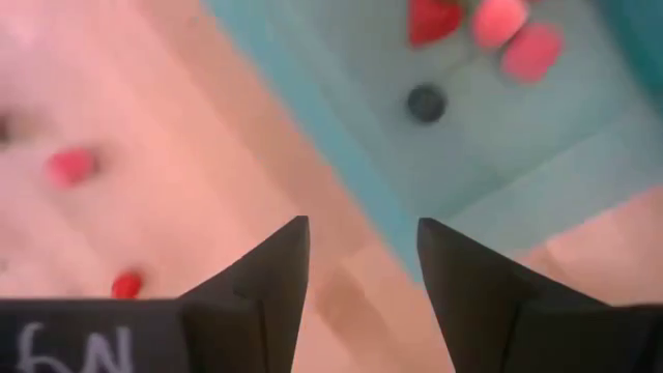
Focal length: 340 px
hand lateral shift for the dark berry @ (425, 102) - 2.0 inches right.
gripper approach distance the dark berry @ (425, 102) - 5.2 inches.
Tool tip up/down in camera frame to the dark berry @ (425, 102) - Up.
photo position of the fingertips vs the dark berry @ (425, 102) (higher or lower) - Lower.
